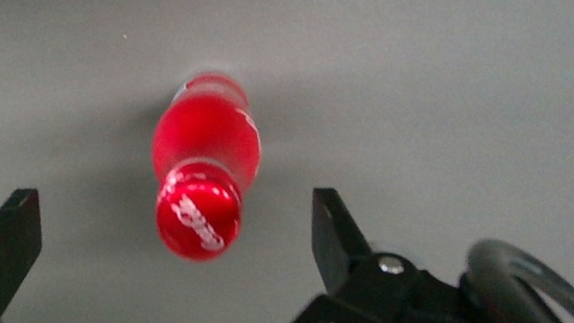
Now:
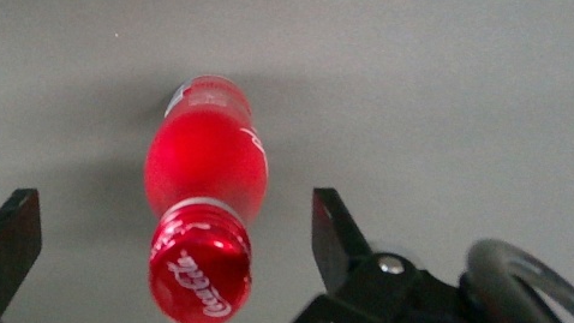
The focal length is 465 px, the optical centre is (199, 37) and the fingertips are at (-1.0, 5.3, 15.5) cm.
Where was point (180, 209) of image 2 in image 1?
[182, 166]
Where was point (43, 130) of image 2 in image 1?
[49, 137]
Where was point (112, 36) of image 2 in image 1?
[120, 37]
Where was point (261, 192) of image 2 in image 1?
[254, 163]
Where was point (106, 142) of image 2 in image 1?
[111, 147]
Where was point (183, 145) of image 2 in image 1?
[185, 121]
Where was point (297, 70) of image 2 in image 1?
[291, 66]
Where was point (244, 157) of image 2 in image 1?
[239, 132]
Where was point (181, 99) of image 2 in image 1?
[185, 90]
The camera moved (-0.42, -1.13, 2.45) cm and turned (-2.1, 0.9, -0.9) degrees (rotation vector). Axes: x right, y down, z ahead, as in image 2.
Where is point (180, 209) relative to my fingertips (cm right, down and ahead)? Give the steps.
Same point in image 1: (182, 166)
Lens distortion: small
Corrected for the turn = (182, 166) rotated by (2.1, -0.9, 0.9) degrees = (173, 148)
Shift in y = 148 - 209 = -61 px
Pixels from centre = 148 - 37 = 111 px
Depth = (focal length × move down - pixels from centre × move ahead) / shift = (465 × (-1.13) - 111 × 2.45) / (-61) = (-525.45 - 271.95) / (-61) = -797.4 / (-61) = 13.1 cm
Right of the camera = (x - centre x) × depth / focal length = (180 - 199) × 13.1 / 465 = -0.5 cm
Down from the camera = (y - centre y) × depth / focal length = (209 - 37) × 13.1 / 465 = 4.8 cm
Offset = (right, down, depth) - fingertips = (-0.5, 4.8, 13.1) - (-1.0, 5.3, 15.5) = (0.5, -0.5, -2.4) cm
Would closing now pinch that exact spot? yes
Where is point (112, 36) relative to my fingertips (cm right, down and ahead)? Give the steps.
Same point in image 1: (120, 37)
Lens distortion: small
Corrected for the turn = (120, 37) rotated by (2.1, -0.9, 0.9) degrees = (113, 19)
Shift in y = 19 - 36 = -17 px
Pixels from centre = 19 - 37 = -18 px
Depth = (focal length × move down - pixels from centre × move ahead) / shift = (465 × (-1.13) - (-18) × 2.45) / (-17) = (-525.45 - (-44.1)) / (-17) = -481.35 / (-17) = 28.3 cm
Right of the camera = (x - centre x) × depth / focal length = (112 - 199) × 28.3 / 465 = -5.3 cm
Down from the camera = (y - centre y) × depth / focal length = (36 - 37) × 28.3 / 465 = -0.1 cm
Offset = (right, down, depth) - fingertips = (-5.3, -0.1, 28.3) - (-1.0, 5.3, 15.5) = (-4.3, -5.4, 12.8) cm
Would closing now pinch that exact spot? no
